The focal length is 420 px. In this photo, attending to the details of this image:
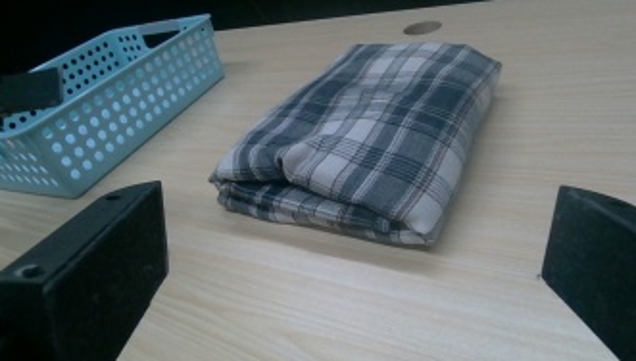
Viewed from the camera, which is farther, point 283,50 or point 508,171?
point 283,50

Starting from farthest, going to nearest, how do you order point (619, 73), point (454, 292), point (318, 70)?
point (318, 70) → point (619, 73) → point (454, 292)

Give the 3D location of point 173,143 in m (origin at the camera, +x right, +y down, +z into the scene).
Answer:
(-0.158, -0.041, 0.456)

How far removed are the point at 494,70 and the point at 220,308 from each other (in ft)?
0.914

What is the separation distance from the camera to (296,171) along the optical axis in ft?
0.896

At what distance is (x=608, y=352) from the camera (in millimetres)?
180

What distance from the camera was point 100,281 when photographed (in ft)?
0.215

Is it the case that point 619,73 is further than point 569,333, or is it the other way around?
point 619,73

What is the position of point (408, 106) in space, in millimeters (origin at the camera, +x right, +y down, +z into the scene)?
(62, -51, 285)

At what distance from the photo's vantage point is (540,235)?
23.6 centimetres

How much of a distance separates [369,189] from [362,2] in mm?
1718

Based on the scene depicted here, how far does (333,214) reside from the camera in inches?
10.25

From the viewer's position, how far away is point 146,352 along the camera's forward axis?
0.240 m

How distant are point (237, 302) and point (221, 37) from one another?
0.636 meters

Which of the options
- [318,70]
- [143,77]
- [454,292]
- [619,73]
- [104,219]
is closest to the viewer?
[104,219]

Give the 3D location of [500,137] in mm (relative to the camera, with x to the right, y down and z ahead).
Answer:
(139, -33, 318)

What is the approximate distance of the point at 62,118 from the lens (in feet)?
1.253

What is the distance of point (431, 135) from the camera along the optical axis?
265 mm

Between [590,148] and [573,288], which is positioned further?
[590,148]

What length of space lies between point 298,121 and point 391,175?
99 mm

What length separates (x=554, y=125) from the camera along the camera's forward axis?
312 millimetres

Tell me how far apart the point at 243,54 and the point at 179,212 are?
1.240 ft
